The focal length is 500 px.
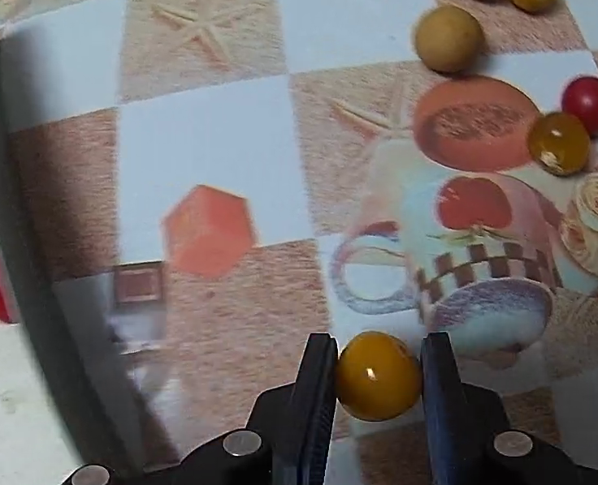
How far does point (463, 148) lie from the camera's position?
16.7 centimetres

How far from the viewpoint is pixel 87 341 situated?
153 mm

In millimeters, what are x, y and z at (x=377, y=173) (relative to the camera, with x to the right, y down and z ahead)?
(26, -23, 165)

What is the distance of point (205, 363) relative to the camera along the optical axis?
0.493ft

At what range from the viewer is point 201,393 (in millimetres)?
148

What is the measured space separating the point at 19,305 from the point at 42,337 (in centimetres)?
1.2

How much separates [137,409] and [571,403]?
0.458ft

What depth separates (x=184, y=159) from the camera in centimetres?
16.9

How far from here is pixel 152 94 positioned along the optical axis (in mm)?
178

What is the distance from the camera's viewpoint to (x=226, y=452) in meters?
0.081

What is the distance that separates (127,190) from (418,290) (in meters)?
0.104

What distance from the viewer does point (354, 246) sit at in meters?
0.159

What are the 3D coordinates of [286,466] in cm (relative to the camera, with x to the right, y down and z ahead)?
(-0.3, 3.7, 7.8)

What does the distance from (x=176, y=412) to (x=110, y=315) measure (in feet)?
0.124

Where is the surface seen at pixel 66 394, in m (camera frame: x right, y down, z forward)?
(-0.065, 0.041, 0.123)

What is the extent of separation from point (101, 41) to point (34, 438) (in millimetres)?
153

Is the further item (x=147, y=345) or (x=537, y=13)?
(x=537, y=13)

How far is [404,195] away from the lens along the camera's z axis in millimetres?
163

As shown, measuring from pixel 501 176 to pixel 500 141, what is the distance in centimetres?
1.4

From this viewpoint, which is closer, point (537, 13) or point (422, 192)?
point (422, 192)

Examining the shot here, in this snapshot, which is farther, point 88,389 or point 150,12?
point 150,12
